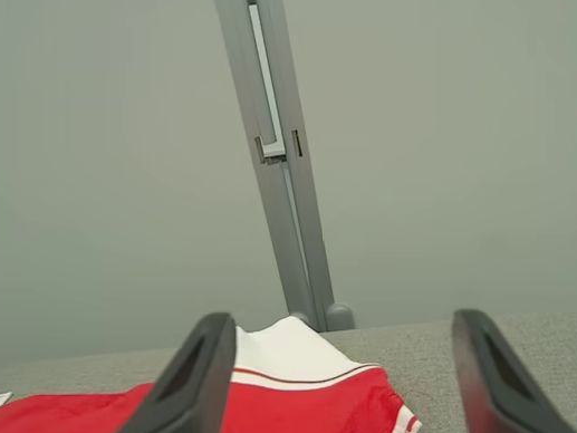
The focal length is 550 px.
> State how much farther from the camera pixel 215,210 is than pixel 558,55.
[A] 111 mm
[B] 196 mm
[A]
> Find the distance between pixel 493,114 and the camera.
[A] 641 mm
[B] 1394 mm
[A]
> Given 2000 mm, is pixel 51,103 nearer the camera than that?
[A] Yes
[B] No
[A]
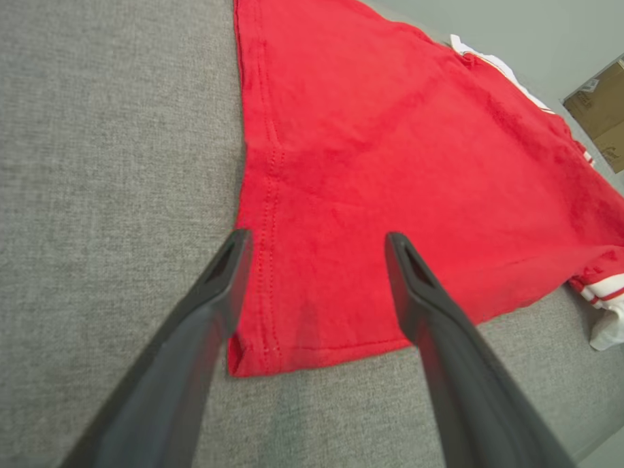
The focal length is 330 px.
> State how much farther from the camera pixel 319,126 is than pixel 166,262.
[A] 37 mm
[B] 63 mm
[B]
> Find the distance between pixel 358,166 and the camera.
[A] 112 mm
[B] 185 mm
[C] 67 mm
[B]
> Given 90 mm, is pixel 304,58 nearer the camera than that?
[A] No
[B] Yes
[A]
